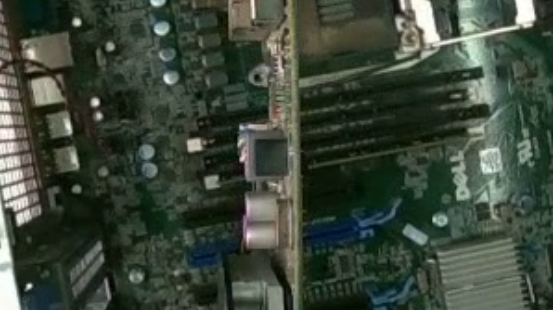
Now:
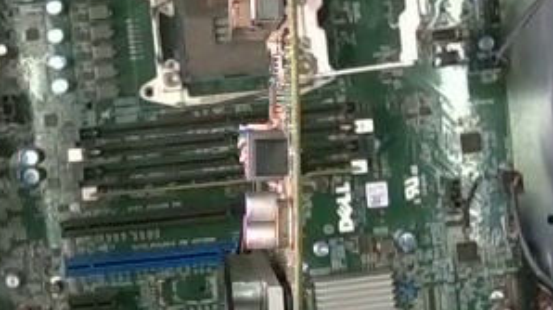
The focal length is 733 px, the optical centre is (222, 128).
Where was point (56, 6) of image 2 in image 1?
out of view
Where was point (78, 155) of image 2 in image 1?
[197, 144]
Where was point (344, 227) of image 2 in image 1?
[461, 195]
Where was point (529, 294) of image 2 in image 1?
out of view
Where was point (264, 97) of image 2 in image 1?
[372, 73]
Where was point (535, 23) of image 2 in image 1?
out of view
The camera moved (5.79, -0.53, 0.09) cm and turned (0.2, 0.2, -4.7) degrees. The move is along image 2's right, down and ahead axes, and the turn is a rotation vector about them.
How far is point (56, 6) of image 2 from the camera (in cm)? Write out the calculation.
Same point in image 1: out of view, so can't triangulate
Depth by eye ≈ 38.0 cm
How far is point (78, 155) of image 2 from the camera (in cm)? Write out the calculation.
Same point in image 1: (197, 144)
Lens distortion: small
With the camera's turn undone = (197, 144) rotated by (-0.2, -0.2, 4.7) degrees = (193, 144)
Disparity in x = 193 - 78 = 115 px
Pixels from centre = 193 - 222 = -29 px
Depth = (focal length * move right - pixels from centre * move ahead) / disparity = (733 * 5.79 - (-29) * 0.09) / 115 = (4244.07 - (-2.61)) / 115 = 4246.68 / 115 = 36.9 cm
